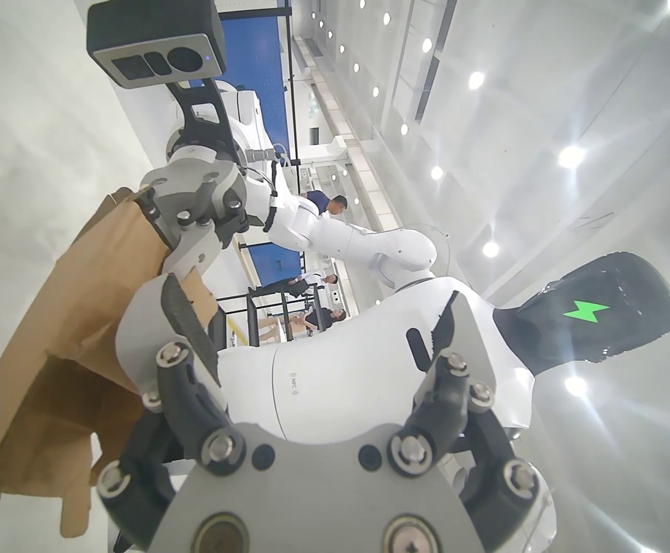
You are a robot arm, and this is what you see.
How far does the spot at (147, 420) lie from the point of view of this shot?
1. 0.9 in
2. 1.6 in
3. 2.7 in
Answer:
3
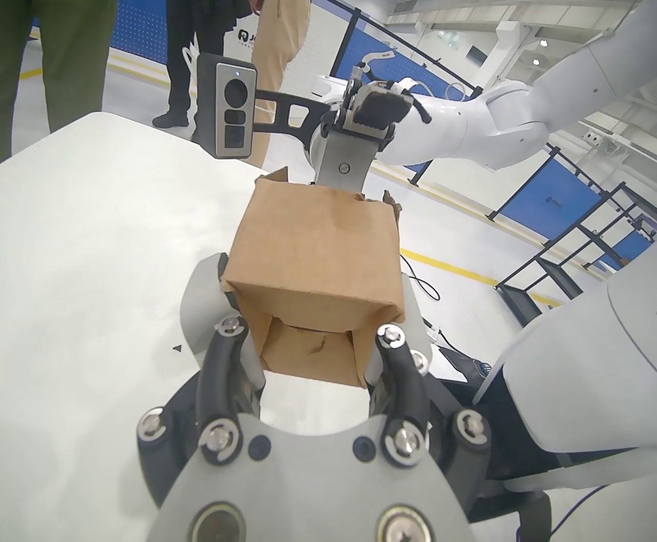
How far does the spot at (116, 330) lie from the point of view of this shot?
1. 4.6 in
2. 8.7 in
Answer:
2
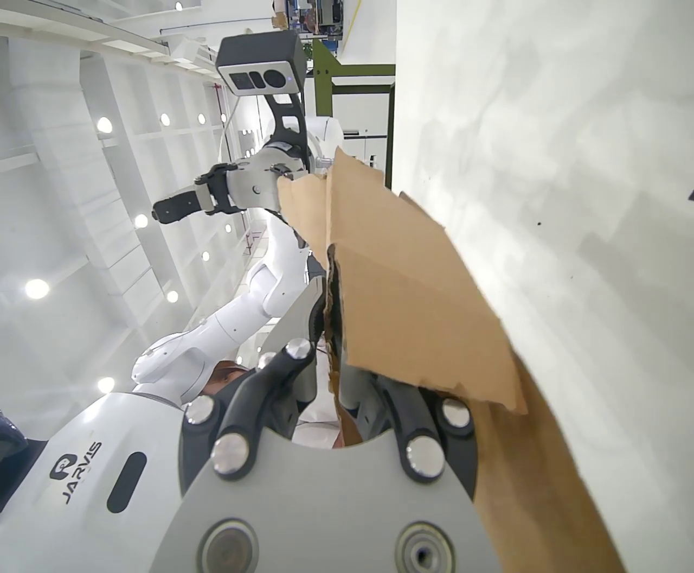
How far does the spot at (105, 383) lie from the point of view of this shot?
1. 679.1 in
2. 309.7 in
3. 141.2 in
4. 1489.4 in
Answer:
3
